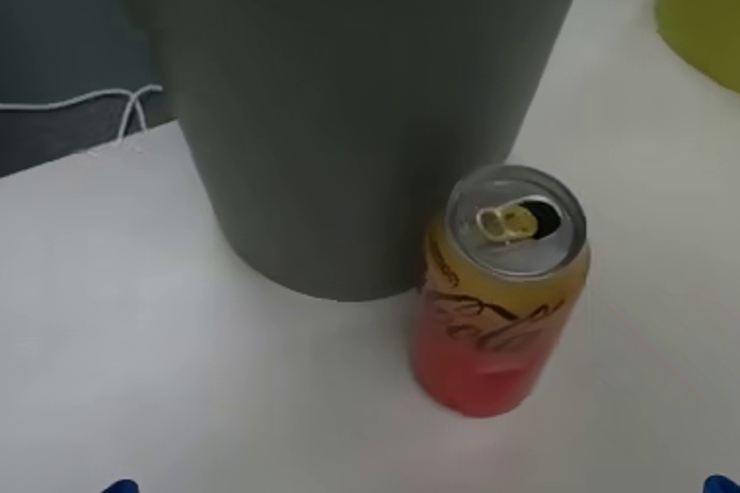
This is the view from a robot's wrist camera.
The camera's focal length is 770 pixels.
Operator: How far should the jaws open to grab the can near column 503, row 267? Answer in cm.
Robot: About 6.0 cm
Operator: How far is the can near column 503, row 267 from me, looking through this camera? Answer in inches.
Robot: About 10.9 in
